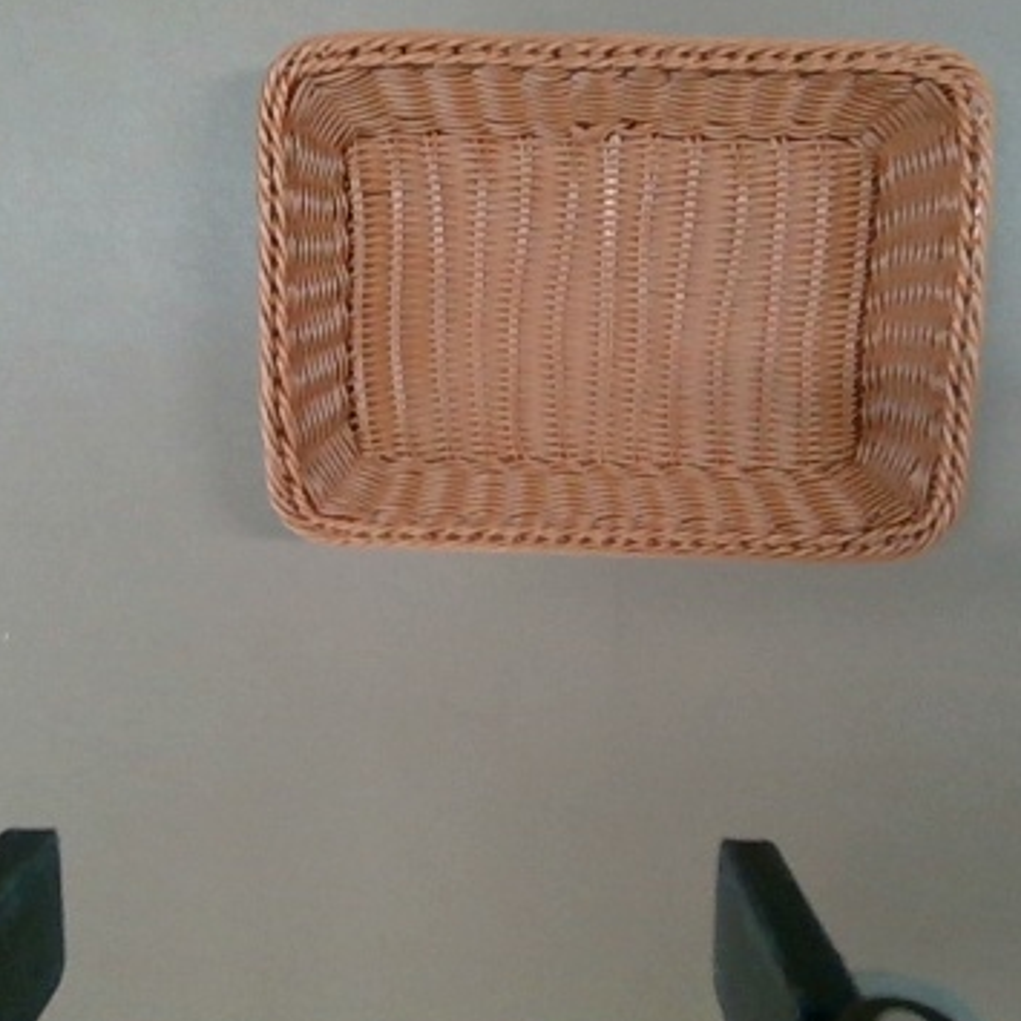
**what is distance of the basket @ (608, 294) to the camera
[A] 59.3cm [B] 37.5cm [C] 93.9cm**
[A] 59.3cm

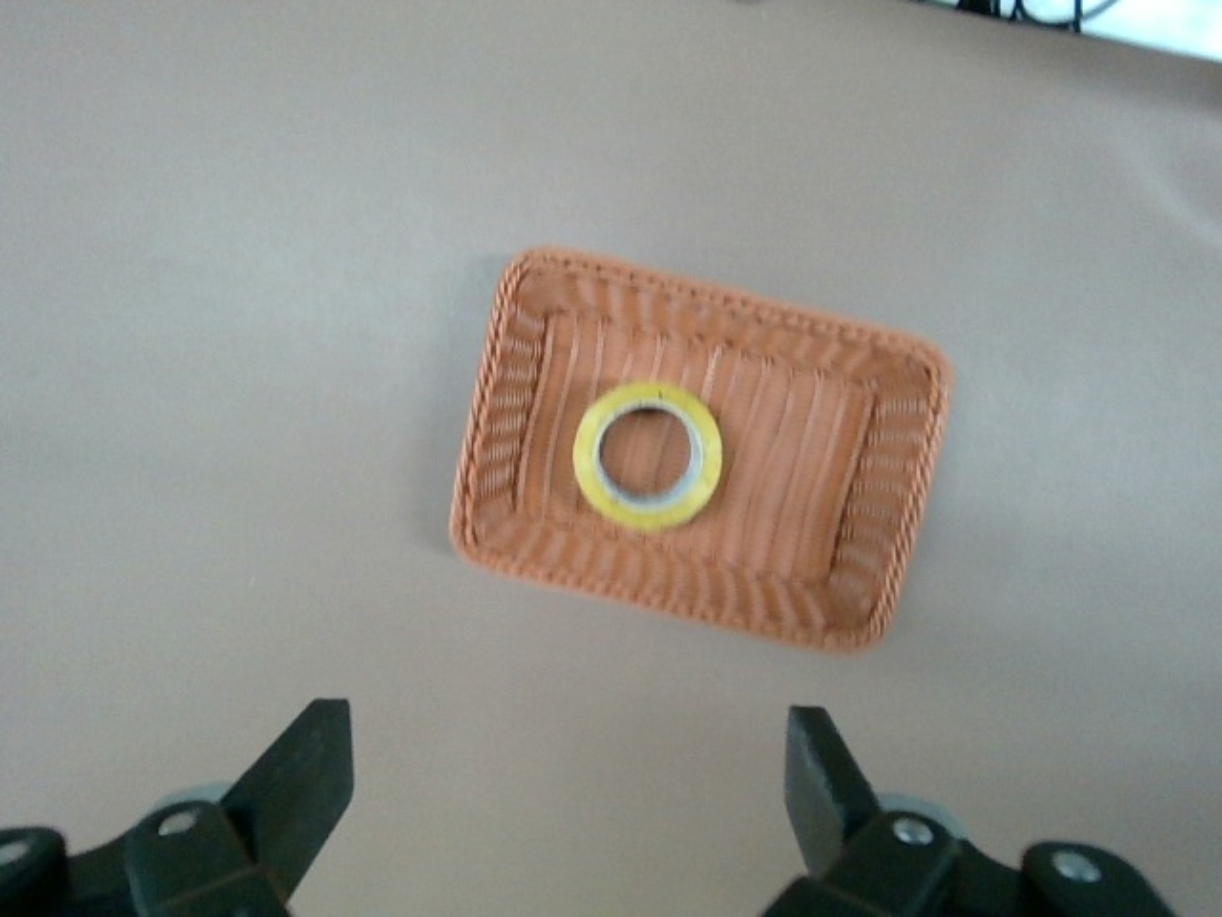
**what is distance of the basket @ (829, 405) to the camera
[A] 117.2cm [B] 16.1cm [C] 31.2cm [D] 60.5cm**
[D] 60.5cm

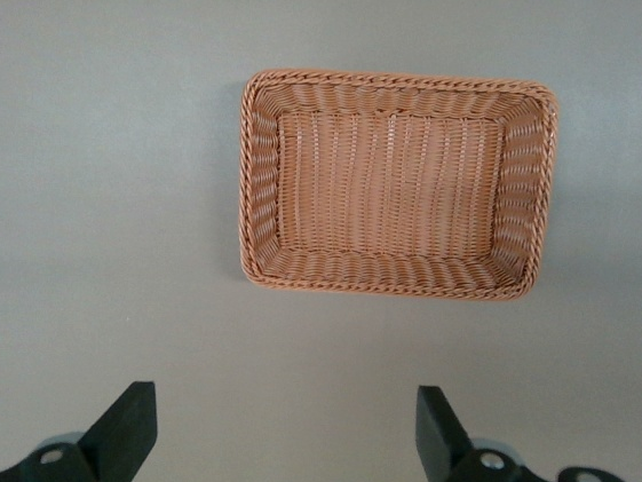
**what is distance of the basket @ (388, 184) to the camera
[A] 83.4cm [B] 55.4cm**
[B] 55.4cm

